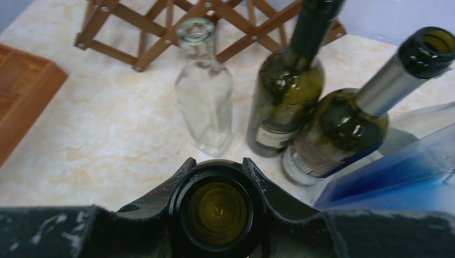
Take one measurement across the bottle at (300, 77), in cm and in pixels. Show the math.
True size: about 6.6 cm
Edge pixels: (260, 67), (323, 83)
Apparent size = sqrt((323 - 260)^2 + (83 - 67)^2) = 65 px
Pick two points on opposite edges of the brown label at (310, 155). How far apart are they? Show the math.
True size: about 5.3 cm
Edge pixels: (295, 140), (327, 171)
Apparent size = sqrt((327 - 295)^2 + (171 - 140)^2) = 45 px
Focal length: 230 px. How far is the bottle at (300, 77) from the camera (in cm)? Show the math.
Depth = focal length * true size / apparent size = 230 * 6.6 / 65 = 23.4 cm
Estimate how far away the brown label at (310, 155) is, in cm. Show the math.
Depth = focal length * true size / apparent size = 230 * 5.3 / 45 = 27.1 cm
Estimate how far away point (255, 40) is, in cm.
41.3
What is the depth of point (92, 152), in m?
0.41
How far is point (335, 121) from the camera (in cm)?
22.0
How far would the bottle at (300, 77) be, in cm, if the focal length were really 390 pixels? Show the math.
Depth = focal length * true size / apparent size = 390 * 6.6 / 65 = 39.6 cm
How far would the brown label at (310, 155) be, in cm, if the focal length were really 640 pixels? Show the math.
Depth = focal length * true size / apparent size = 640 * 5.3 / 45 = 75.4 cm
